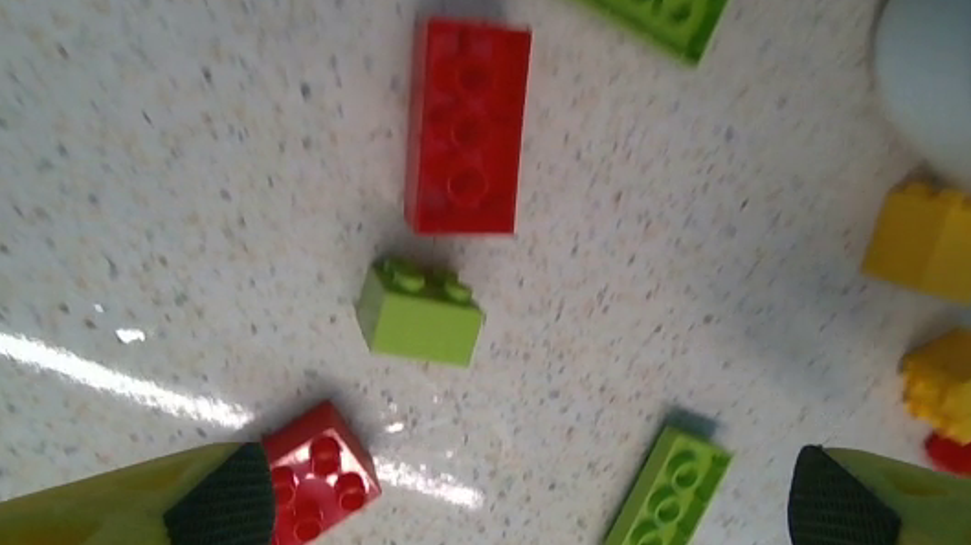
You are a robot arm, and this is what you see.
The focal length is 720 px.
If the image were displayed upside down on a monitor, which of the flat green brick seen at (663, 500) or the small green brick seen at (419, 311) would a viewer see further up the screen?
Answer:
The flat green brick
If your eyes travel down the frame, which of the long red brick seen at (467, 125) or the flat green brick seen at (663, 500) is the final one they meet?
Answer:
The flat green brick
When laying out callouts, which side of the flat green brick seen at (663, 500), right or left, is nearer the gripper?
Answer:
Left
